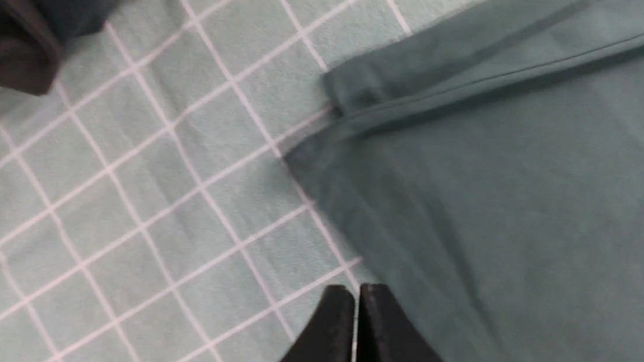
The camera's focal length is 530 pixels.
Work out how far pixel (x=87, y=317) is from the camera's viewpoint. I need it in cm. 32.6 centimetres
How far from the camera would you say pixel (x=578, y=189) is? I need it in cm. 25.8 centimetres
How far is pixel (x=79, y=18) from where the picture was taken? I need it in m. 0.283 metres
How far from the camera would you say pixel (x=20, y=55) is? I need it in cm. 28.3 centimetres
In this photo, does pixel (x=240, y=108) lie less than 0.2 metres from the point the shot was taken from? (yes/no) no
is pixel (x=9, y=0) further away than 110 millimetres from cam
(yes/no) yes
